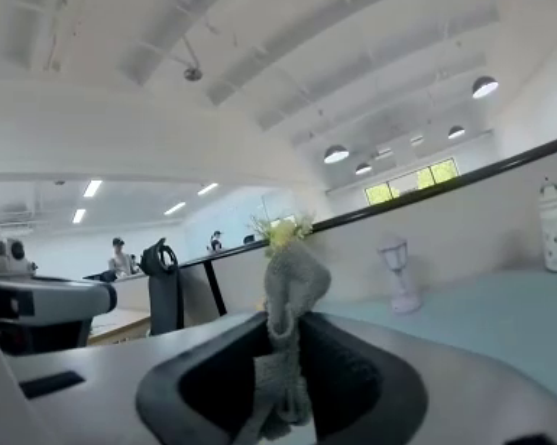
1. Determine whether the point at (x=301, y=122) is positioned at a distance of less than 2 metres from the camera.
no
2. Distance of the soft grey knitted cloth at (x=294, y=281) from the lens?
0.10 metres
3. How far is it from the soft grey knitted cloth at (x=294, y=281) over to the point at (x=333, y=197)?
5.99 metres
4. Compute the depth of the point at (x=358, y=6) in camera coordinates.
1.99 metres
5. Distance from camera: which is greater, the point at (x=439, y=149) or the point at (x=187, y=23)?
the point at (x=439, y=149)
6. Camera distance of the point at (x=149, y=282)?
1.10 metres
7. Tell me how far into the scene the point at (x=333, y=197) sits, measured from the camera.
5.86 metres
